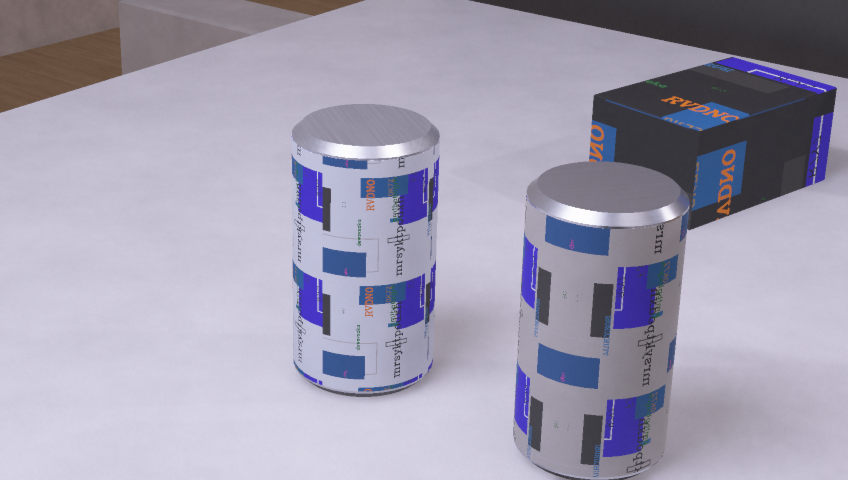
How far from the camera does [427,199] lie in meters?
0.70

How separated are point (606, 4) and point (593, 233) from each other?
79.4cm

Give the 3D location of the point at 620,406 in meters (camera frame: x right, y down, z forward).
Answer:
(0.080, 0.068, 0.642)

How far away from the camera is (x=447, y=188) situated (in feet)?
3.17

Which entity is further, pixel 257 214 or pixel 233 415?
pixel 257 214

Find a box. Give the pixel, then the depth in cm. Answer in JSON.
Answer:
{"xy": [720, 133], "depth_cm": 90.5}

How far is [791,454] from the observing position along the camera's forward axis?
68.5 centimetres

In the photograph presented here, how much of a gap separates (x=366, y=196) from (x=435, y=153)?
0.04 m

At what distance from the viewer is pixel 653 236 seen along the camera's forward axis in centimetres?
61.5

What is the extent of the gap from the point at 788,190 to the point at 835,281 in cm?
12.9

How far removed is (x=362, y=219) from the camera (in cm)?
68.3

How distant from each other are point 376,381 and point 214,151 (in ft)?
1.13

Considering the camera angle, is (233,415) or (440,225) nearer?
(233,415)

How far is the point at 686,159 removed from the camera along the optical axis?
0.90 metres

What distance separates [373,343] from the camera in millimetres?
707

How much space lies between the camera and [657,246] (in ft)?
2.03

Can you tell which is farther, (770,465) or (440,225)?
(440,225)

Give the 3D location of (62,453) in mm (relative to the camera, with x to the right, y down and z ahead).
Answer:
(-154, 91, 670)
